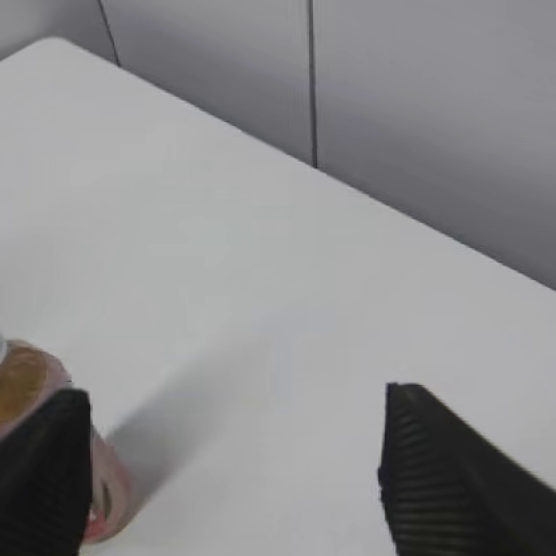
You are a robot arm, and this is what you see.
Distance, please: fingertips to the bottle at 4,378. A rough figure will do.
26 cm.
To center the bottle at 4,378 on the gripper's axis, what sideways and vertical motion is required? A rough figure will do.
Left by 12 cm and down by 11 cm.
